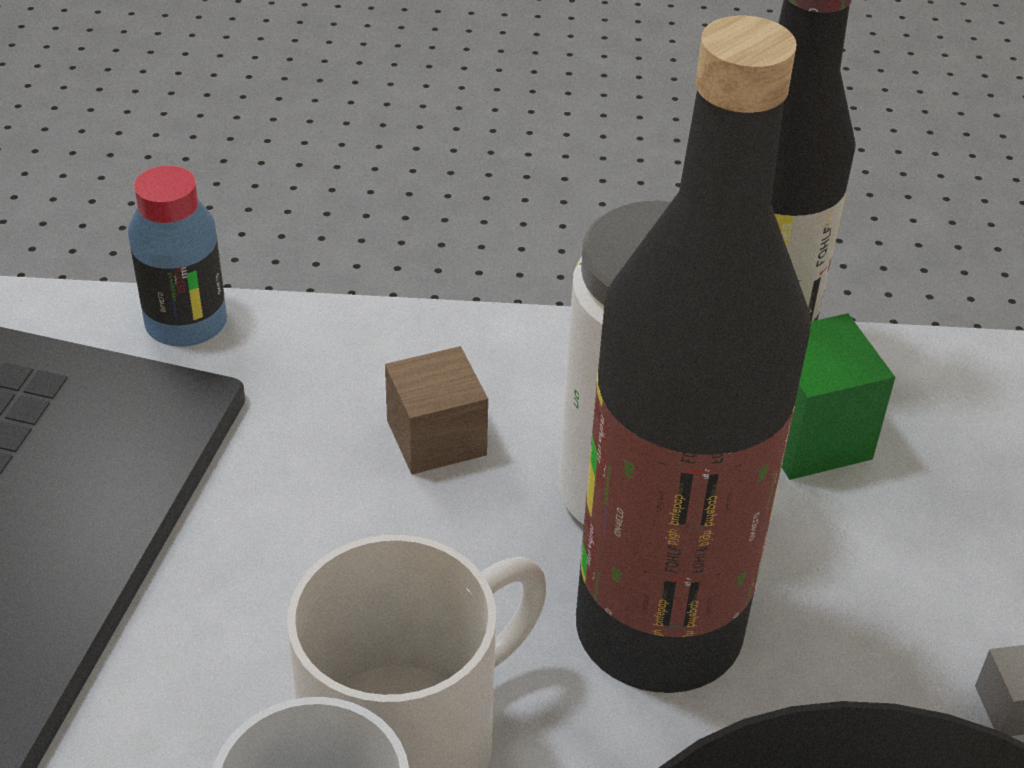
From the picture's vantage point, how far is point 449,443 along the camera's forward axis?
765mm

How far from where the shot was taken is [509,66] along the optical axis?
238.4 centimetres

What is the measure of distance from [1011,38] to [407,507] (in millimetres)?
2011

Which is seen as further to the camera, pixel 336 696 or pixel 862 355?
pixel 862 355

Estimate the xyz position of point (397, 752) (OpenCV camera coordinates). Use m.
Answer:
(-0.039, 0.127, 0.542)

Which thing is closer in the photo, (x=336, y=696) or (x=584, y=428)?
(x=336, y=696)

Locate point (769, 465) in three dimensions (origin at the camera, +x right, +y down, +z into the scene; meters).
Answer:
(0.098, 0.031, 0.600)

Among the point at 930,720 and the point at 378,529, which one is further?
the point at 378,529

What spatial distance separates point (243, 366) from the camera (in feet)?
2.696

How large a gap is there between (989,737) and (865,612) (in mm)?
107

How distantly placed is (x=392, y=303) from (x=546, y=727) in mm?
281

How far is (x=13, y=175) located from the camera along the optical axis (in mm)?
2156

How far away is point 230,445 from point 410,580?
177 mm

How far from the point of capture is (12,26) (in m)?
2.425

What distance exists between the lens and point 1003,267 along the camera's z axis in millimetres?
2074

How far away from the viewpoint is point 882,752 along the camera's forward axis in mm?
631

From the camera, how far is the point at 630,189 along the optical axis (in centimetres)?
217.3

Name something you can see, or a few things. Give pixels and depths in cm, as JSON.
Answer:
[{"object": "cube", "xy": [436, 409], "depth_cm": 74.7}]
